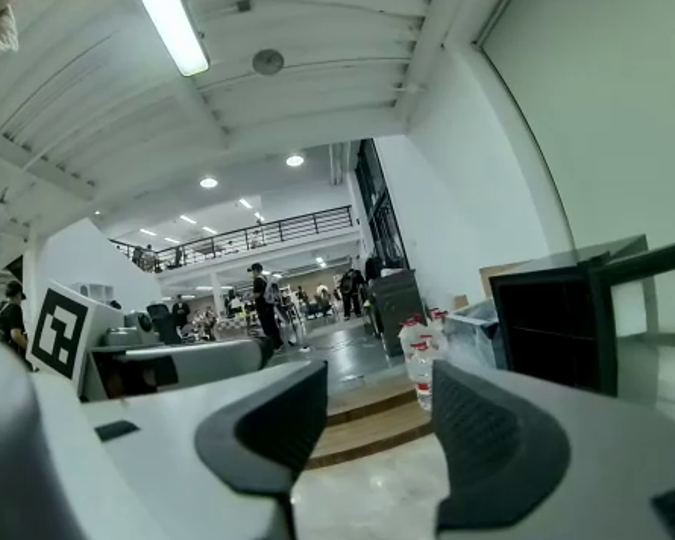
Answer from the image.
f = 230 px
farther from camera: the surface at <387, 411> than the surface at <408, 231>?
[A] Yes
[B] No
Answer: [B]
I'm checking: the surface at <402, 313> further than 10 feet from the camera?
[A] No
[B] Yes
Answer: [A]
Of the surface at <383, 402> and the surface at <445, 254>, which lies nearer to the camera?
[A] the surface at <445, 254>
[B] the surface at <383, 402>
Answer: [B]
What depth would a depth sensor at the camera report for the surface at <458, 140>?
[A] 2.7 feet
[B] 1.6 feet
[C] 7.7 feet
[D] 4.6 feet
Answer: [D]
